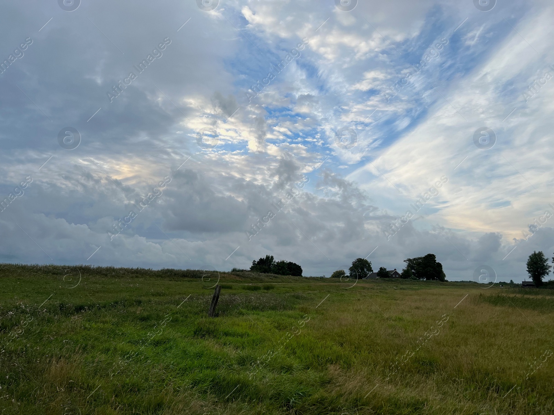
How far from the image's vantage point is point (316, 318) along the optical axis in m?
16.8

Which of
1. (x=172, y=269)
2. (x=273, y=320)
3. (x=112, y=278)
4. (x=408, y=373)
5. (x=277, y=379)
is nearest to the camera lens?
(x=277, y=379)

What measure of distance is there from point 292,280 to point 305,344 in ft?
164

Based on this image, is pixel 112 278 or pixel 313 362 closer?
pixel 313 362

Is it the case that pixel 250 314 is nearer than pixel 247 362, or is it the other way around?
pixel 247 362

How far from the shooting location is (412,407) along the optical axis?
7078 millimetres

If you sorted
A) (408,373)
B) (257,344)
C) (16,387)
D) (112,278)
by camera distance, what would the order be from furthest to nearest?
(112,278) > (257,344) > (408,373) > (16,387)

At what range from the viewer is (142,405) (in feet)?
20.0

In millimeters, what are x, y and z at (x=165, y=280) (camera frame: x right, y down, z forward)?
(-13876, 9143, 38688)

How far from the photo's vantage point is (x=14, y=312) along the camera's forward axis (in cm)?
1271

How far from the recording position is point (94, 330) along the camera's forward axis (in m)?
11.0

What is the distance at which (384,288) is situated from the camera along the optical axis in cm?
5231

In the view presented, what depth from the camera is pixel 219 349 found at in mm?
10000

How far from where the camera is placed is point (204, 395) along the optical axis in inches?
276

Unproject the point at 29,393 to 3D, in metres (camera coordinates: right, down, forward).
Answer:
(-4.77, 3.58, 6.00)

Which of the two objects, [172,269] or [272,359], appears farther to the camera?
[172,269]

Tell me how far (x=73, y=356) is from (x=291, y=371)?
5.70 m

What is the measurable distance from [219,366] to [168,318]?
6886mm

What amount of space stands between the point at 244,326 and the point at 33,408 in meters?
8.80

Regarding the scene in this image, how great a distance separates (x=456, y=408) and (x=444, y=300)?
25370mm

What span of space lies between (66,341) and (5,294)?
14908mm

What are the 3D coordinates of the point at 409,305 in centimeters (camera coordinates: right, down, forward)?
(1036, 765, 2434)

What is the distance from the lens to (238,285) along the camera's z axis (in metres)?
40.1
